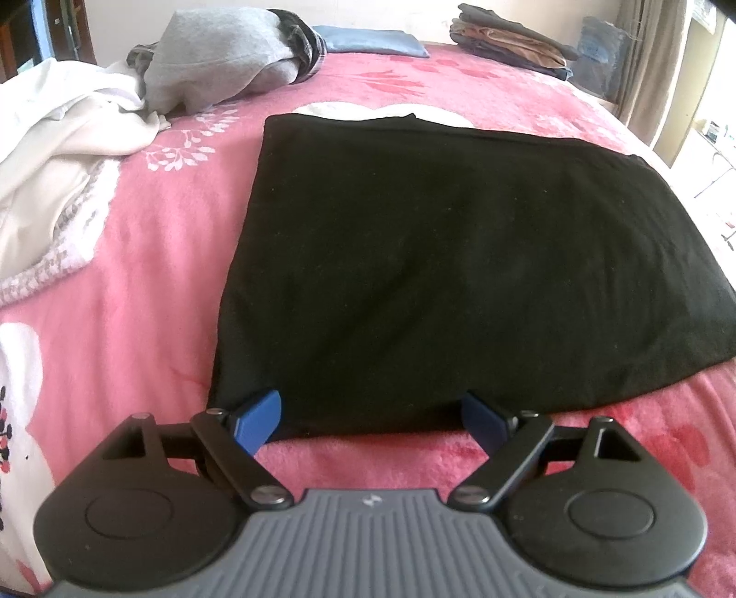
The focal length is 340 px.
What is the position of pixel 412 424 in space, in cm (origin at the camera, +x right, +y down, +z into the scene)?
(2.0, 4.9, 15.0)

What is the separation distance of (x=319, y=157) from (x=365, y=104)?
159 millimetres

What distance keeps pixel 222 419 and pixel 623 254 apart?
29.0 centimetres

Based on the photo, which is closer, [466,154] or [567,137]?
[466,154]

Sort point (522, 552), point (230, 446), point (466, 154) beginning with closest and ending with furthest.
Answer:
point (522, 552) → point (230, 446) → point (466, 154)

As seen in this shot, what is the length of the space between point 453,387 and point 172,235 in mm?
208

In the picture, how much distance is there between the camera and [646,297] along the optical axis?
19.8cm

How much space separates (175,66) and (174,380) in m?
0.369

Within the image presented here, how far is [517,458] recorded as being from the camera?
0.240 feet

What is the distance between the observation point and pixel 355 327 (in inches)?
6.76

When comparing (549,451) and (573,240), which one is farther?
(573,240)

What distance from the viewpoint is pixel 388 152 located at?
25.9cm

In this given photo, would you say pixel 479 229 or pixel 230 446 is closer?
pixel 230 446

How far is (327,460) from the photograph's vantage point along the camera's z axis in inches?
5.58

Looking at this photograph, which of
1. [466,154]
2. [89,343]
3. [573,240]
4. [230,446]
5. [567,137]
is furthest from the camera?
[567,137]

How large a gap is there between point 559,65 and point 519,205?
63.6cm

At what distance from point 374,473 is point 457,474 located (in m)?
0.037

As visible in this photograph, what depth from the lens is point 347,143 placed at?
0.263 metres

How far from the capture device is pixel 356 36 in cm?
55.6

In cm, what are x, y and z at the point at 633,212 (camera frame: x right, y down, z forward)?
(25.3, -9.8, 24.6)

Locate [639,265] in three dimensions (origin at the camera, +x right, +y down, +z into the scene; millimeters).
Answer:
(219, -41, 212)

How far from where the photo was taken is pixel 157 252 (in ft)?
0.664

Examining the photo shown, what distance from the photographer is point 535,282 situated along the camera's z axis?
19.8 centimetres
